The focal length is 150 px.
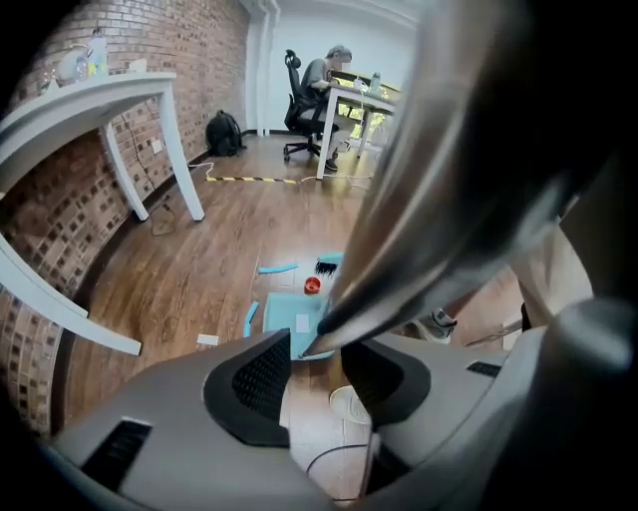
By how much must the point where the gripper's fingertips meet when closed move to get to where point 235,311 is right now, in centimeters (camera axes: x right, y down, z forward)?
(-30.2, 16.7, 38.6)

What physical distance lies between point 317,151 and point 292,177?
62.5cm

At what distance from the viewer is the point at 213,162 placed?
1.313 m

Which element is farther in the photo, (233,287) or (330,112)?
(330,112)

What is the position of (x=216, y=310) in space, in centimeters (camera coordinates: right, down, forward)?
(-36.8, 21.9, 48.2)

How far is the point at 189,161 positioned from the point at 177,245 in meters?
1.120

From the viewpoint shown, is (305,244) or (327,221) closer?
(305,244)

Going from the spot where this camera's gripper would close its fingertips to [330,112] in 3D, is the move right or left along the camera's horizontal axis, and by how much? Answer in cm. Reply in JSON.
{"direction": "right", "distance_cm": 9.6}

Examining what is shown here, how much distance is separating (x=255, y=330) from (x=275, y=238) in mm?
449

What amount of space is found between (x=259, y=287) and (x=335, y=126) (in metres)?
1.597

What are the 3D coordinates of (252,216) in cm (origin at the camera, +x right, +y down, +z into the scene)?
(-37.1, -21.2, 83.7)

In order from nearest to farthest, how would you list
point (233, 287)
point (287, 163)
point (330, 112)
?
point (233, 287), point (330, 112), point (287, 163)

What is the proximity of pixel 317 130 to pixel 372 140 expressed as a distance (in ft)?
7.598

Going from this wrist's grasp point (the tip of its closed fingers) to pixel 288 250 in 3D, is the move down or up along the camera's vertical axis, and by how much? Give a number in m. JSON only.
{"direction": "up", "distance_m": 0.063}

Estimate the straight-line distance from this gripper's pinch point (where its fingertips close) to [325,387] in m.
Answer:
0.492

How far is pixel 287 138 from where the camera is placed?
2284 millimetres

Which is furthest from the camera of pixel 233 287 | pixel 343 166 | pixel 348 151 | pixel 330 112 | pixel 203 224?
pixel 348 151

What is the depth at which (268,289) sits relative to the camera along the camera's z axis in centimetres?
57.5

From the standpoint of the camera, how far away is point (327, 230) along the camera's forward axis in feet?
2.794

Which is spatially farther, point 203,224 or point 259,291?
point 203,224

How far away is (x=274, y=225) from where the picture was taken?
0.815 m

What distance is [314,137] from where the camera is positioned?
1.509 metres

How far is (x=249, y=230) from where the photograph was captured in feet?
2.506

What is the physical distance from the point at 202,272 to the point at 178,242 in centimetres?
28.2

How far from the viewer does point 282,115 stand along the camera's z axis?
2.068 meters

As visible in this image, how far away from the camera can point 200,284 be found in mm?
529

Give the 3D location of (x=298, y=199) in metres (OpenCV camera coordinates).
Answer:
(-0.121, -0.370, 1.017)
